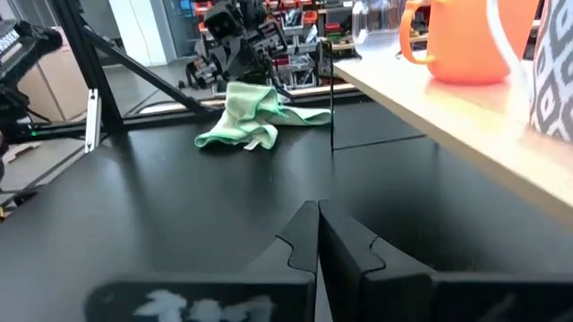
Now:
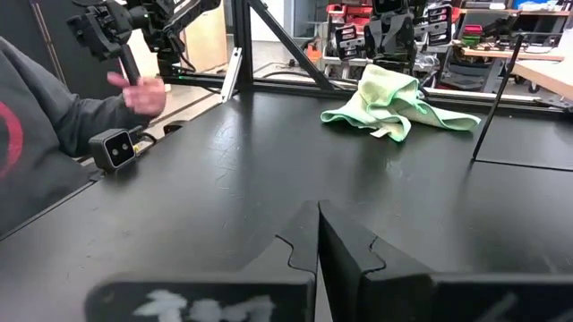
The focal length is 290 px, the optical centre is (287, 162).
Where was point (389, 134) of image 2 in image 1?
[260, 144]
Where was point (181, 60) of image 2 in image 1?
[29, 114]
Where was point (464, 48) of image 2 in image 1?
[330, 44]
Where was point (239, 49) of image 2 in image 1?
[95, 91]
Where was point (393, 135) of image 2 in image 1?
[264, 144]
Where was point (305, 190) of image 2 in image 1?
[183, 224]
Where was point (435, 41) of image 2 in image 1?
[276, 54]
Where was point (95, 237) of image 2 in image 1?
out of view
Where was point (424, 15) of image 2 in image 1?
[256, 34]
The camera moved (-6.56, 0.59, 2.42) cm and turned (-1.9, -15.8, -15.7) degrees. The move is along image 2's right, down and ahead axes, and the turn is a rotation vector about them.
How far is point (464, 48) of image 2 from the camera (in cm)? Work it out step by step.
Match in image 1: (330, 44)
Lens distortion: small
Corrected for the turn = (330, 44) rotated by (1.9, 15.8, 15.7) degrees = (455, 50)
Shift in x = 455 − 464 = -9 px, too small to triangulate
Depth by eye ≈ 213.8 cm
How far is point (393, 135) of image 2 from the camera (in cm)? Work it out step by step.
Match in image 1: (264, 144)
Lens distortion: small
Corrected for the turn = (264, 144) rotated by (1.9, 15.8, 15.7) degrees = (351, 139)
Shift in x = 351 − 393 = -42 px
Pixels from centre = 351 − 287 = 64 px
Depth = (focal length × move right − pixels from centre × move ahead) / shift = (290 × (-6.56) − 64 × 2.42) / (-42) = (-1902.4 − 154.88) / (-42) = -2057.28 / (-42) = 49.0 cm
